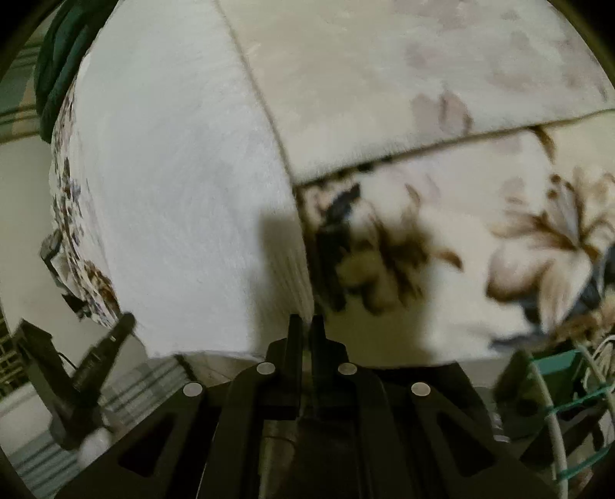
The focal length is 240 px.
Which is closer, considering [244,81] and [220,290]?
[244,81]

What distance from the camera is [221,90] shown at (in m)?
0.089

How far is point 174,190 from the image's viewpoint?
11.7 cm

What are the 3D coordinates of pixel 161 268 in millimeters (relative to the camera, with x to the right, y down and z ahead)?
(-99, 5, 140)

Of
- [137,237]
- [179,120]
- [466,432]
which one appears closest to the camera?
[466,432]

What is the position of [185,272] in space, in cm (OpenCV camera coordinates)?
(-7.6, 0.7, 13.4)

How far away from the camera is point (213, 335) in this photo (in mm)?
147

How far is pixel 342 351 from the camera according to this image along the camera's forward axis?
8.5 centimetres

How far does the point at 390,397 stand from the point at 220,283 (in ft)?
0.343

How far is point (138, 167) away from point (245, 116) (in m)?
0.089

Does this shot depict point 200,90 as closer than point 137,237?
Yes

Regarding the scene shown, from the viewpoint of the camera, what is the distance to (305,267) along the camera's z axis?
108 mm

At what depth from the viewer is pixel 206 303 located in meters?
0.138

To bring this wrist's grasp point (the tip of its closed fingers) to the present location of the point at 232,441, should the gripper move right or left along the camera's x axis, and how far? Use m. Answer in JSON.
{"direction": "left", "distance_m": 0.019}

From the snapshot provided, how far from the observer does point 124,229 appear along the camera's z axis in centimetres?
14.1

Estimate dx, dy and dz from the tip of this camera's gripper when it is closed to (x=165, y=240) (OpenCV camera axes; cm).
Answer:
(-9.0, -4.9, 0.2)

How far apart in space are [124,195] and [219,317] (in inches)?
4.51

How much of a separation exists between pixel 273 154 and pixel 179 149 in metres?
0.060

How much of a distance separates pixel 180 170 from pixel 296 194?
0.228ft

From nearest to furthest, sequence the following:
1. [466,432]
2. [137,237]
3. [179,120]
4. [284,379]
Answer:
[466,432]
[284,379]
[179,120]
[137,237]

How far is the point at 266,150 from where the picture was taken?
9.5cm

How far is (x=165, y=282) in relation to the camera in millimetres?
143

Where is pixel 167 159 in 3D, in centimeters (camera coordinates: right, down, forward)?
(-8.1, -5.9, 11.1)

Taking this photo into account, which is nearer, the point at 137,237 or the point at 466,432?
the point at 466,432

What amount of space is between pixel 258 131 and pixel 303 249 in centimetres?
5.8

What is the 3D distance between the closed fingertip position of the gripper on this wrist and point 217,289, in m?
0.057
